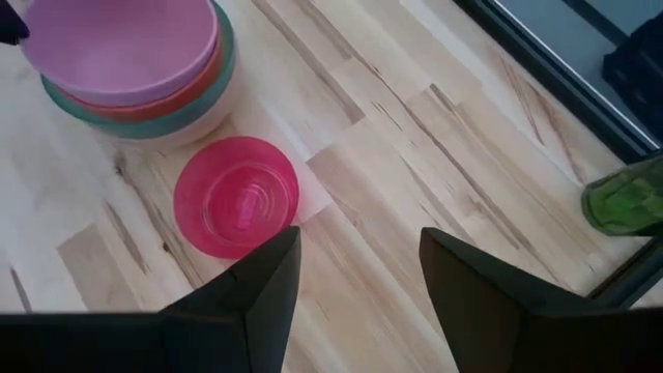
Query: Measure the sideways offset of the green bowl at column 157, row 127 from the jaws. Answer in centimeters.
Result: 16.1 cm to the left.
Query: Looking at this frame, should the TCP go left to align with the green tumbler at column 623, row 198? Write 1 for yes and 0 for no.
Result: 0
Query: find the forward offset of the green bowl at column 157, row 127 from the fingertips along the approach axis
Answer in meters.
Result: 0.196 m.
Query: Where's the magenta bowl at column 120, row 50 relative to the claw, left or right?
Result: Left.
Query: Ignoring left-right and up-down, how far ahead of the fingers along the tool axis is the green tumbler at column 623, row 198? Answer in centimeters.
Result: 17.9 cm.
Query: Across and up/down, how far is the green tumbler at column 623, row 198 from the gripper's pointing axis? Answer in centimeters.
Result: 25.0 cm to the right, 5.8 cm down.
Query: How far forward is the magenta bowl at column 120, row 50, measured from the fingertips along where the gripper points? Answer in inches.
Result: 8.5 in.
